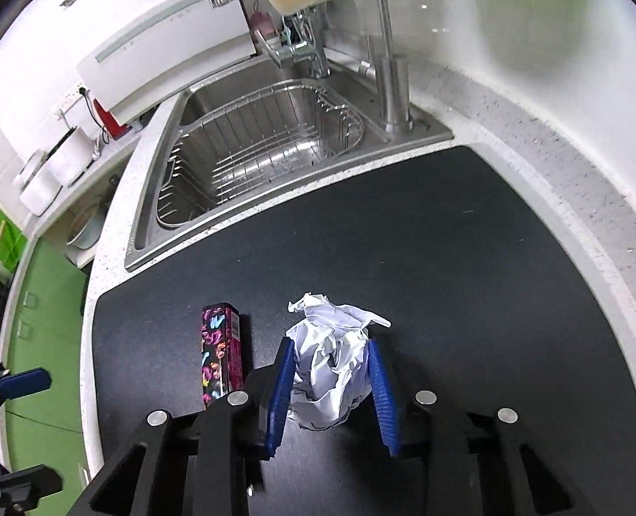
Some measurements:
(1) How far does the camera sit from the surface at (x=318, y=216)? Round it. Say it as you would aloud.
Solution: Twenty-three centimetres.
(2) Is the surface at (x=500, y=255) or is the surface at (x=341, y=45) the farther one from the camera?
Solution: The surface at (x=341, y=45).
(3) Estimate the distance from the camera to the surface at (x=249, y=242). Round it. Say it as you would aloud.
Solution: Twenty-three centimetres.
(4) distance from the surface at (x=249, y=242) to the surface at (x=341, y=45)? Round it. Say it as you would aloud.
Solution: Fifty-nine centimetres.
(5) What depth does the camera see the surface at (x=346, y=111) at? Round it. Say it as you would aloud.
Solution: Thirty-four centimetres.
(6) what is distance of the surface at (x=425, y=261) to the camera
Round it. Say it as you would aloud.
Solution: Eighteen centimetres.
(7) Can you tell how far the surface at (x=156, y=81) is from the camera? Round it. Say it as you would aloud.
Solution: Sixty-four centimetres.
